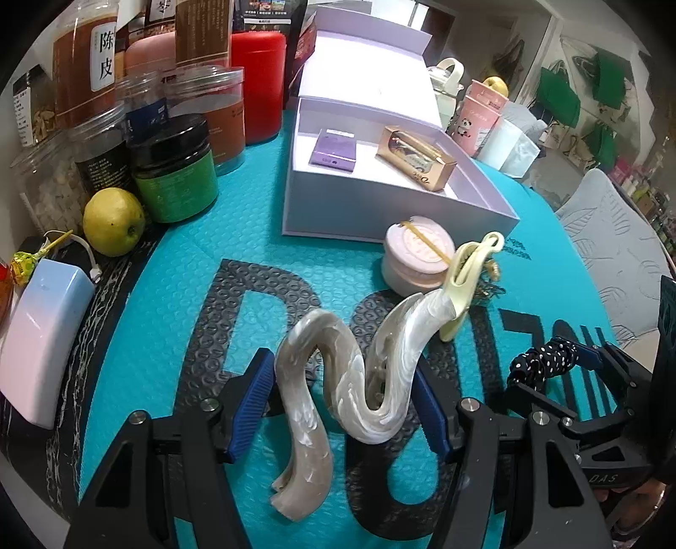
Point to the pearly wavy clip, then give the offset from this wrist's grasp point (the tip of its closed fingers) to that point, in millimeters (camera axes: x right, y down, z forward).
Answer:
(350, 380), offset (6, 1, -37)

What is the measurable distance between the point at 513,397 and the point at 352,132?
370mm

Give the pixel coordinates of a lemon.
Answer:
(113, 222)

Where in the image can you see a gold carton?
(416, 158)

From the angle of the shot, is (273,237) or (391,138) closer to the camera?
(273,237)

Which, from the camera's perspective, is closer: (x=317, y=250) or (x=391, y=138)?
(x=317, y=250)

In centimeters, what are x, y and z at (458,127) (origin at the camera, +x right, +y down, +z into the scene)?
(26.3, -34.1, 43.6)

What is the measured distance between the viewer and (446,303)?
11.8 cm

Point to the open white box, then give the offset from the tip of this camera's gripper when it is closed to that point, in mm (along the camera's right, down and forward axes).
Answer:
(338,210), offset (2, -91, 58)

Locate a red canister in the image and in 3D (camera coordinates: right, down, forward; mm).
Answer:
[257,85], at (-91, -232, 223)

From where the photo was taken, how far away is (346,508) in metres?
0.10

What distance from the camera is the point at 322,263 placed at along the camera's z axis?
19.2cm

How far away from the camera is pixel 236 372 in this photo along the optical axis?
131 mm

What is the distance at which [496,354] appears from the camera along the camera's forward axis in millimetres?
176

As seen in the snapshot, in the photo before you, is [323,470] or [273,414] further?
[273,414]

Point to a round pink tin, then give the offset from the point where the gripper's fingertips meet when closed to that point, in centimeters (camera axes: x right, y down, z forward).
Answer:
(416, 257), offset (5.5, -5.4, 4.1)

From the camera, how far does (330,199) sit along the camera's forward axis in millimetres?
179

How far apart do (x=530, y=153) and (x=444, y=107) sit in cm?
21.2

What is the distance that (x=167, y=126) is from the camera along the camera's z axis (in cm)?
14.6

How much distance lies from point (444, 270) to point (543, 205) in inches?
19.15

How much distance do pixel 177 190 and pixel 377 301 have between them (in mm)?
175

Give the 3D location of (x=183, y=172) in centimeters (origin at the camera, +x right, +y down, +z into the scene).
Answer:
(-11.5, -8.5, 15.7)

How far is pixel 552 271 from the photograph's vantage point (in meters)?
0.28
